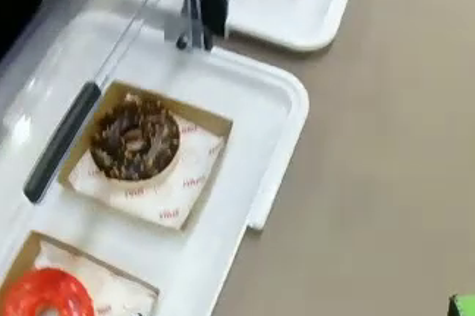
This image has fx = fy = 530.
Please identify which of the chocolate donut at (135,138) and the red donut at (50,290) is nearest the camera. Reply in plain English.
The red donut.
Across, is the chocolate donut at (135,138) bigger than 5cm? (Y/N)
Y
